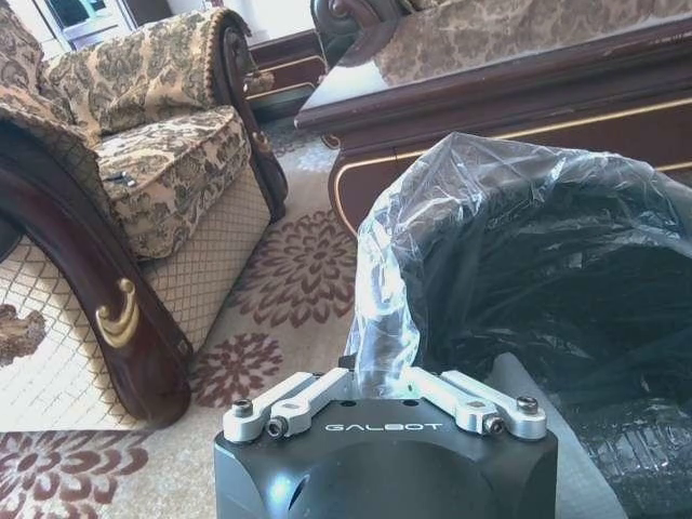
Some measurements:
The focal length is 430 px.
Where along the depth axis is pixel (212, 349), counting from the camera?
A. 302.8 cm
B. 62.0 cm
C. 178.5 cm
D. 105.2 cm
D
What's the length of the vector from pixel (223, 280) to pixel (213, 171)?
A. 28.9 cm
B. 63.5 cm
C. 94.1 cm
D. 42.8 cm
A
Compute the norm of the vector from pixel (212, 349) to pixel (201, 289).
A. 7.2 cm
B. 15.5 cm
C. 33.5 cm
B
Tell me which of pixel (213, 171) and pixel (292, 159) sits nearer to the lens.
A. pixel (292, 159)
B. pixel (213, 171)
B
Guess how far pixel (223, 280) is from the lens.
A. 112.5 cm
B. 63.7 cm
A
